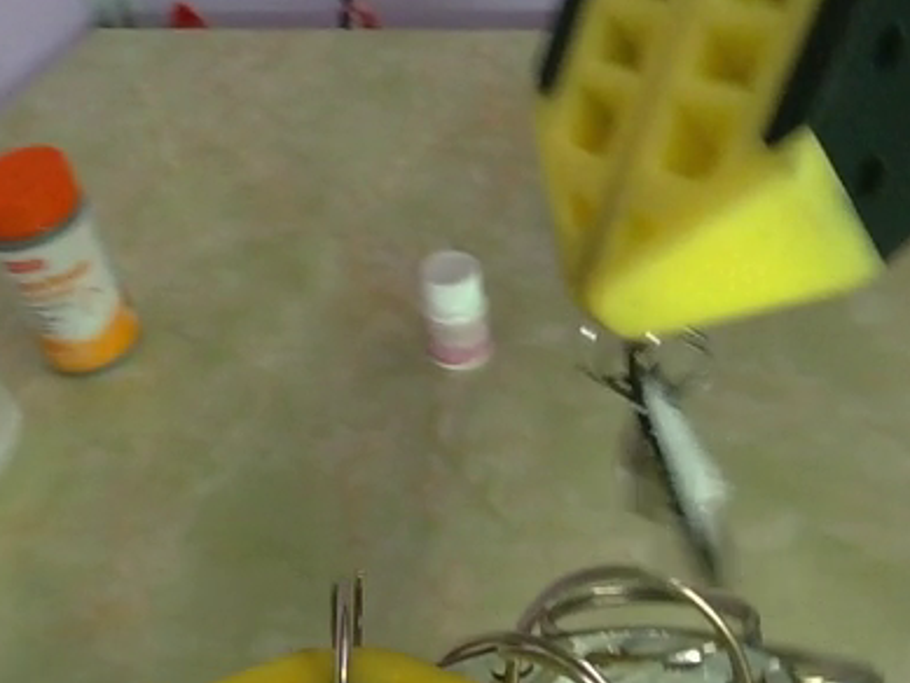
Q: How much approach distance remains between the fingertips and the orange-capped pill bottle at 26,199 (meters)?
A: 0.320 meters.
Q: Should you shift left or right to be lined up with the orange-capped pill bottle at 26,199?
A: Left.
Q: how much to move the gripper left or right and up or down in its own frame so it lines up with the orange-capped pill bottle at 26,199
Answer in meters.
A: 0.143 meters left, 0.068 meters down.
